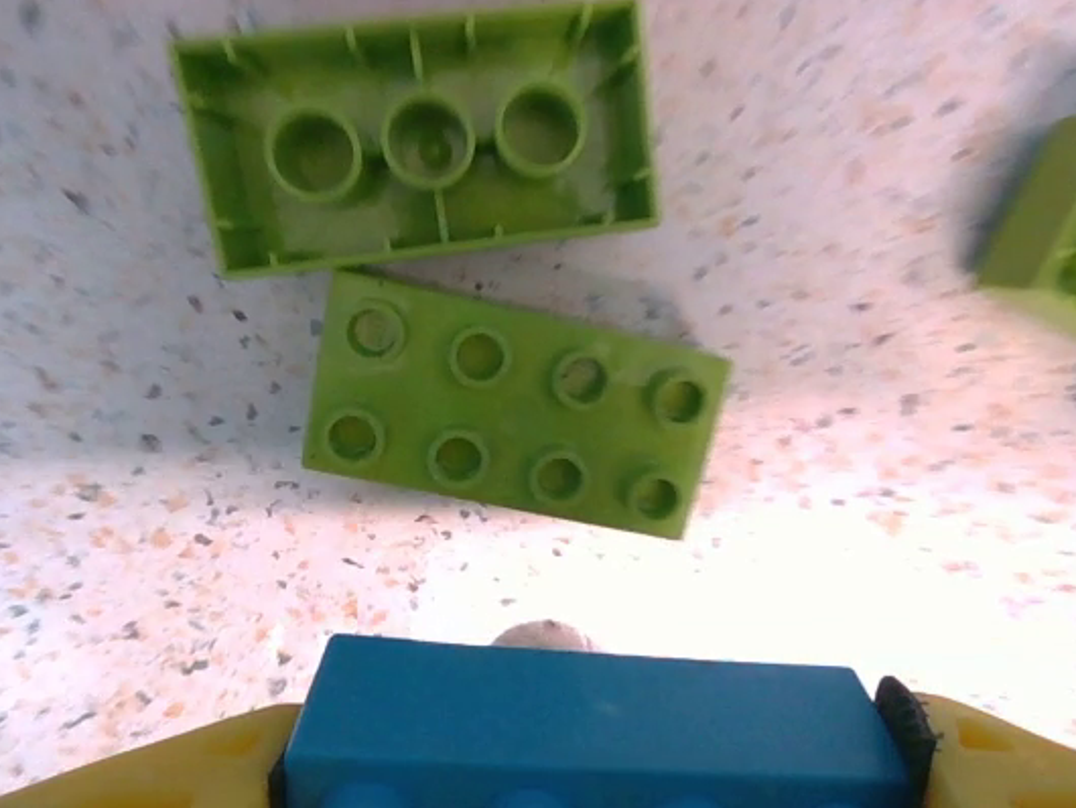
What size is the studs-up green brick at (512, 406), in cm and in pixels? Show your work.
Real span ≈ 6.2 cm
Edges: (317, 367), (707, 445)
Span in pixels = √((707 - 317)² + (445 - 367)²) = 398 px
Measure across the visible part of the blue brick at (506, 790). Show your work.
Real span ≈ 6.1 cm
Edges: (287, 790), (908, 790)
Span in pixels = 908 - 287 = 621 px
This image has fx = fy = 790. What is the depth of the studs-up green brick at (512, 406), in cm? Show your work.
Depth = focal length · real span / span in pixels = 790 · 6.2 / 398 = 12.3 cm
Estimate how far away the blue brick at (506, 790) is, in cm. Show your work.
Depth = focal length · real span / span in pixels = 790 · 6.1 / 621 = 7.8 cm
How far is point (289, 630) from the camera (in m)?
0.149
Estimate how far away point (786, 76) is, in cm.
13.4
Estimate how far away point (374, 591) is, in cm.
14.9
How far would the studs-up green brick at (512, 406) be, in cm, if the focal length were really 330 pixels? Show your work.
Depth = focal length · real span / span in pixels = 330 · 6.2 / 398 = 5.1 cm
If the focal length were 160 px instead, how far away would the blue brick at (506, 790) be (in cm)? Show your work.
Depth = focal length · real span / span in pixels = 160 · 6.1 / 621 = 1.6 cm
